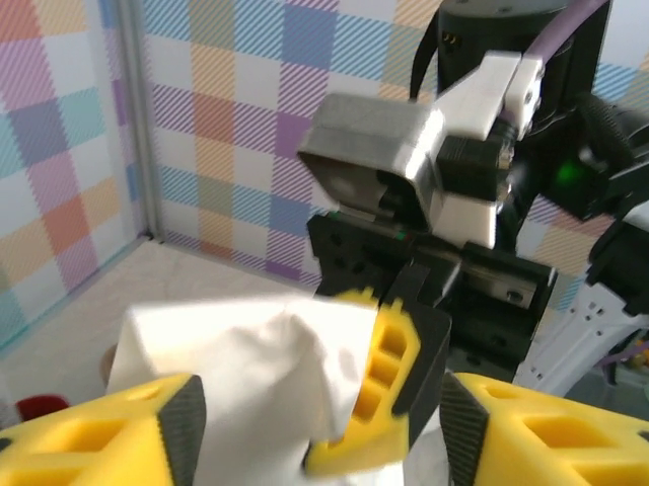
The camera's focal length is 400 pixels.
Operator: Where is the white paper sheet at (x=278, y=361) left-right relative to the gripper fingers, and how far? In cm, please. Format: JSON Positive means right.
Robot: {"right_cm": -1.1}
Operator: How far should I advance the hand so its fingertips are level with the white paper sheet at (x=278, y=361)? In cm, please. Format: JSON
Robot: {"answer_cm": 1.2}
